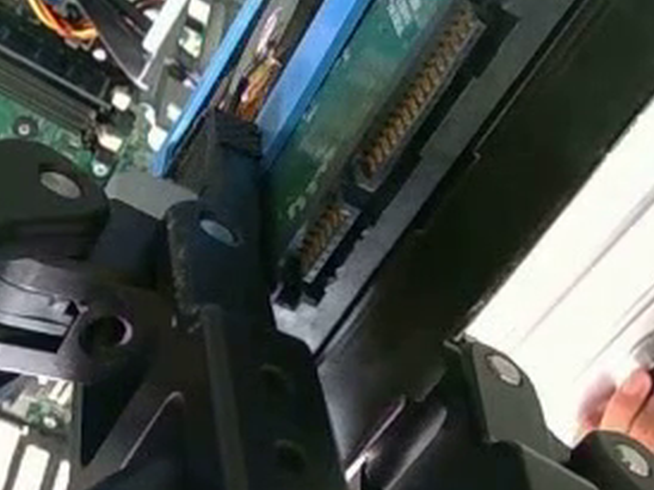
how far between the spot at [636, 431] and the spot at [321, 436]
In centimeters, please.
approximately 44.3 cm
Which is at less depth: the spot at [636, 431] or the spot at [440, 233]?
the spot at [440, 233]
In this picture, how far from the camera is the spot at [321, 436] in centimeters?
approximately 8.5 cm
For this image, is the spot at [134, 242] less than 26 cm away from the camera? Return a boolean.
true
